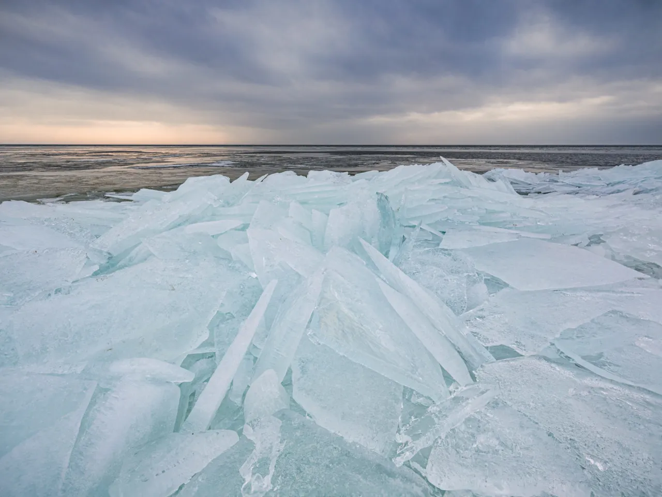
At what distance from the camera does the pointed ice shard at (x=226, y=368) appear?
1: 0.78 m
2: 1.21 m
Answer: 2: 1.21 m
How far does the ice shard at (x=546, y=265) lie from the point of view of this shot?
1: 1.78 m
2: 3.73 m
Answer: 1: 1.78 m
How much distance separates the camera from the spot at (x=52, y=278)?
1: 1.69 m
2: 0.65 m
3: 0.40 m
4: 1.05 m
Answer: 1: 1.69 m
Which sits in front relative to the camera, the spot at (x=547, y=426) or the spot at (x=562, y=281)?
1: the spot at (x=562, y=281)
2: the spot at (x=547, y=426)
Answer: 2: the spot at (x=547, y=426)
Report the depth value at the spot at (x=132, y=239).
1: 4.29 m
2: 2.06 m
Answer: 2: 2.06 m
